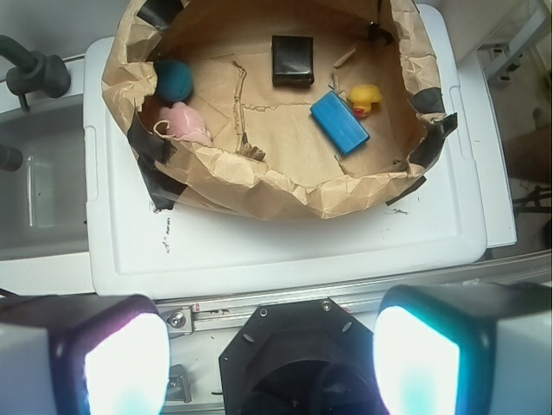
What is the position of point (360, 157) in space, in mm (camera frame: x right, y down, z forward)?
(102, -56, 295)

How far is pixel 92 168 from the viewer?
0.983 feet

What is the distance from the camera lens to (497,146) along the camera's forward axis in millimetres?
289

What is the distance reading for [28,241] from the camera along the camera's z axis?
0.314 metres

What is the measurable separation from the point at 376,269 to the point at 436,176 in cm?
11.6

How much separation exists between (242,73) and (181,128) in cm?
9.9

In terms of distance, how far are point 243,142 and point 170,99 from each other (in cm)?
8.6

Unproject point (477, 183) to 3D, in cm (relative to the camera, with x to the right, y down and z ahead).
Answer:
(22.5, -2.9, 28.5)

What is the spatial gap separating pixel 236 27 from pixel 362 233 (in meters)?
0.259

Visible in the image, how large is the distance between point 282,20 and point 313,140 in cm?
13.6

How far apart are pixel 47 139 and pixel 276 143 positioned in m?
0.273

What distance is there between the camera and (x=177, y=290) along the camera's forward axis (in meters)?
0.285

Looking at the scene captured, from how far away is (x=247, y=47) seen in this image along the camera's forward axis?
1.028 feet

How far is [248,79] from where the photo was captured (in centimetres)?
31.0

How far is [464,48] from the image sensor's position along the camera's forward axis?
0.275 metres

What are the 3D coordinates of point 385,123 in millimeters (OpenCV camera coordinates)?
(130, -93, 295)

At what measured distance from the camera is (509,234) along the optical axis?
0.282 metres

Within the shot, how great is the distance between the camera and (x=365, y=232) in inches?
11.28
